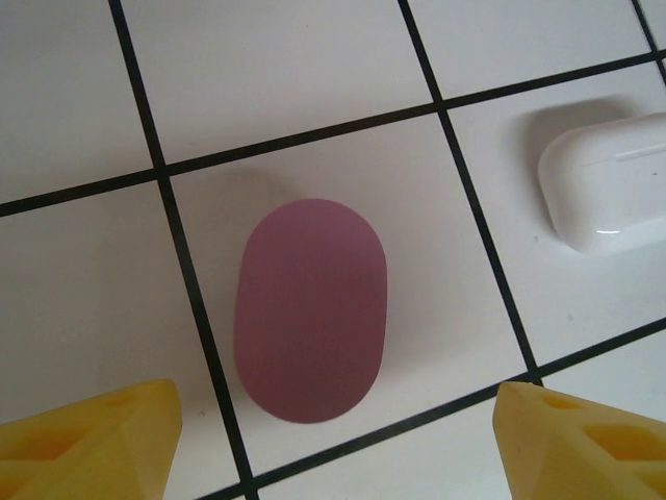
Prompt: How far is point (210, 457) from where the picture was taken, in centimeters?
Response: 12.1 cm

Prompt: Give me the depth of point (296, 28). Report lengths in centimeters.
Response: 14.5 cm

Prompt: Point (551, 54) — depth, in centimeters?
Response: 15.9 cm

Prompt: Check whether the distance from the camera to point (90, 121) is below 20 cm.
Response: yes

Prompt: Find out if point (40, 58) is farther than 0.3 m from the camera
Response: no

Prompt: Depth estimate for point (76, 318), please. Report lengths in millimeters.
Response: 121 mm

